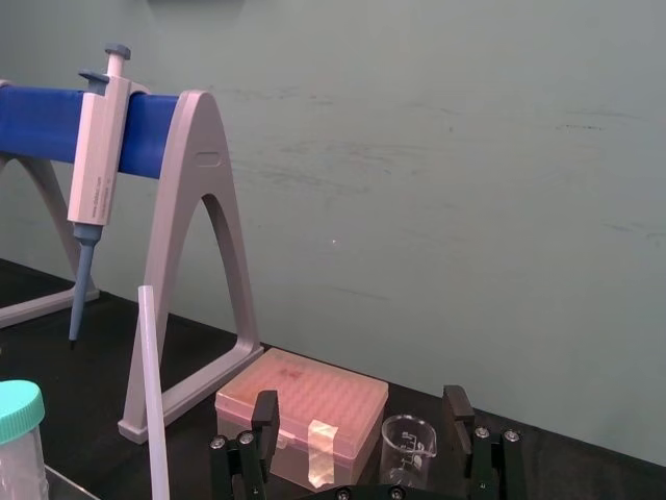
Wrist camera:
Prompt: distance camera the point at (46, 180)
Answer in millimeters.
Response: about 485 millimeters

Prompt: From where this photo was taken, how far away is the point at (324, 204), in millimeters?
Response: about 725 millimeters

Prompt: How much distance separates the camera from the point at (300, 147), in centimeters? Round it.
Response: about 72 centimeters

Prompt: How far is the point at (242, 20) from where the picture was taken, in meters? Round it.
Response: about 0.70 meters

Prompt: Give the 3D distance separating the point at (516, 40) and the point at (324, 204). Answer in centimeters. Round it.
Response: about 38 centimeters

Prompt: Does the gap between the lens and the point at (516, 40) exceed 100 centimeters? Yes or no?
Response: no

